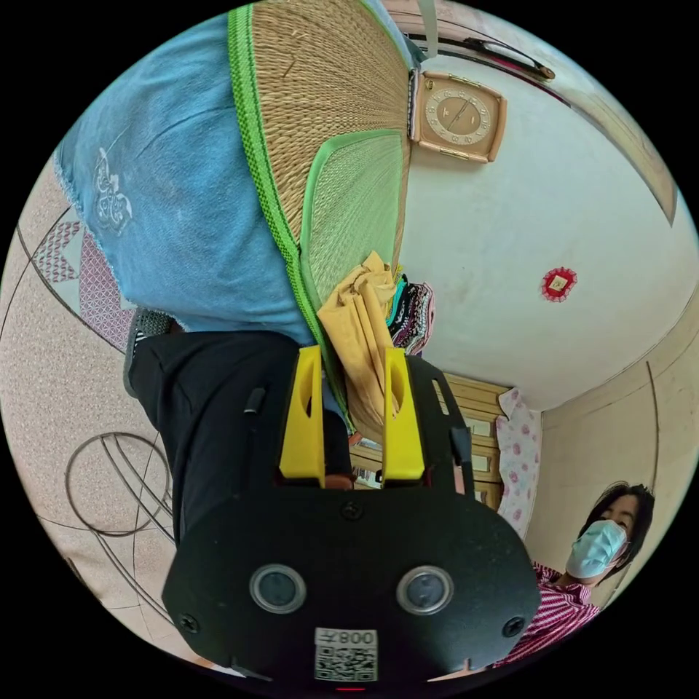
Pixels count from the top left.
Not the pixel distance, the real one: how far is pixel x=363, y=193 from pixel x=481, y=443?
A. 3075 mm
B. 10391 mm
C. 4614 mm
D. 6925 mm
A. 3075 mm
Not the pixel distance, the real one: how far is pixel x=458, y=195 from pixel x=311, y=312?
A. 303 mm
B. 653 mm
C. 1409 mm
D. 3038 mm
C. 1409 mm
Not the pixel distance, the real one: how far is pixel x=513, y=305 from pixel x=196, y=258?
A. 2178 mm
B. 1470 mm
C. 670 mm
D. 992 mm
A. 2178 mm
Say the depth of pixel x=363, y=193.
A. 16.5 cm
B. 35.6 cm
B. 35.6 cm
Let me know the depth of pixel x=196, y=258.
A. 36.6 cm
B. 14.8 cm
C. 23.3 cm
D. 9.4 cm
B. 14.8 cm
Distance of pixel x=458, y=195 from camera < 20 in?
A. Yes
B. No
B. No
